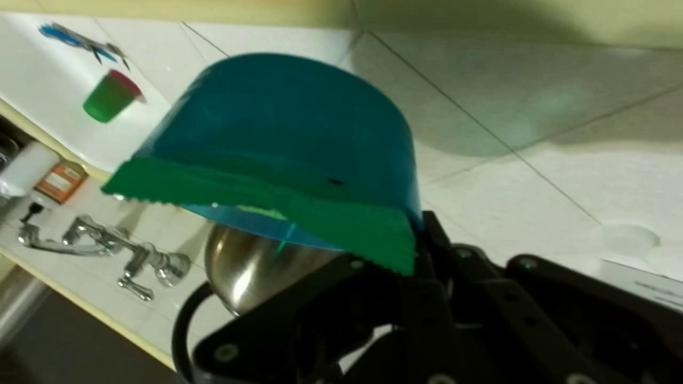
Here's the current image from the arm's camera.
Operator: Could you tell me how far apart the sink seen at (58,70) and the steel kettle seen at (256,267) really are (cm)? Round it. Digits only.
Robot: 36
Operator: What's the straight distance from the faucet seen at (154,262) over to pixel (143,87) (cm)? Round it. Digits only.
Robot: 44
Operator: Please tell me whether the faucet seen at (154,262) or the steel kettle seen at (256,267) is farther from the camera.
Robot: faucet
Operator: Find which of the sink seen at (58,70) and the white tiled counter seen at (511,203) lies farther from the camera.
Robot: sink
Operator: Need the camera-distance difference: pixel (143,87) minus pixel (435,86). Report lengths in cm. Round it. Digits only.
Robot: 19
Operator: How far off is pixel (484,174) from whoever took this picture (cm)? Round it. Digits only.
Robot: 25
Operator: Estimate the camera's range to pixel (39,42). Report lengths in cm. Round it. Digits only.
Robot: 45
